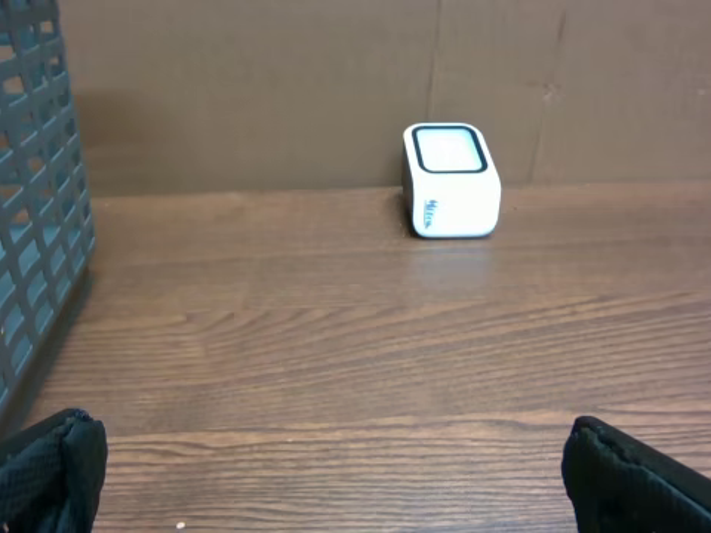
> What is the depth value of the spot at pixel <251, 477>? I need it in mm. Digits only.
272
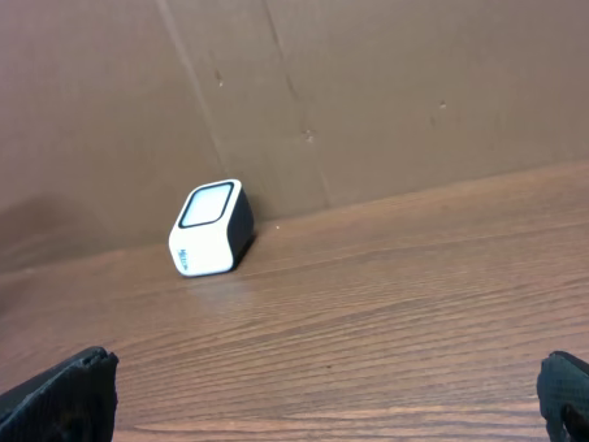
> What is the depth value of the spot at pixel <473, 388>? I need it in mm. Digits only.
287
